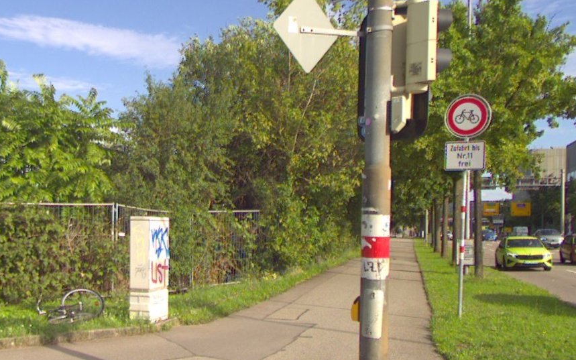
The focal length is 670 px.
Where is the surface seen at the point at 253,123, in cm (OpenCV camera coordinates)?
(-85, -130, 1626)

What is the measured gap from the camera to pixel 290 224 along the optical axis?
18031 mm

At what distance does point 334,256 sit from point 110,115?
15784 mm

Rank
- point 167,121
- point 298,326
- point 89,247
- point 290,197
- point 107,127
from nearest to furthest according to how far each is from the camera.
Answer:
point 298,326
point 89,247
point 107,127
point 167,121
point 290,197

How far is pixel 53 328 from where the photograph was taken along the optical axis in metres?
7.63

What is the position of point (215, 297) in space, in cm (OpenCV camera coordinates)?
(-128, 200, 1177)

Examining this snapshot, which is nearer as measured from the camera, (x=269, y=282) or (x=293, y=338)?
(x=293, y=338)

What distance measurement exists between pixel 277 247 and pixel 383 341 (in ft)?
31.3

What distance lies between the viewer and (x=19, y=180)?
41.3ft

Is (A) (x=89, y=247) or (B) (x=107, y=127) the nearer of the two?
(A) (x=89, y=247)

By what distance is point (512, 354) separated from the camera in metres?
8.34

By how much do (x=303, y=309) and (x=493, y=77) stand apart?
34.0 feet

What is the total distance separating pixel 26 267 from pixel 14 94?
3866 millimetres

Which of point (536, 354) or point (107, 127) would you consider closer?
point (536, 354)

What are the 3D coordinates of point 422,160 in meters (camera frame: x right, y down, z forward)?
(3.62, -0.49, 19.91)

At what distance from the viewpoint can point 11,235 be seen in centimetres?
1153

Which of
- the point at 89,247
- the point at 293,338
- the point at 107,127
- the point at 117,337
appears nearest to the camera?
the point at 117,337

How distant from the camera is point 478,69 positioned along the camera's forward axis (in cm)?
1968

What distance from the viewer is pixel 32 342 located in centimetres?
732

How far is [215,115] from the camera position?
15.5m

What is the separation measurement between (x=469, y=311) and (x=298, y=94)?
282 inches

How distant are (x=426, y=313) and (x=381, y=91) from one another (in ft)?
23.9

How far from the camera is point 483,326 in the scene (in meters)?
10.4
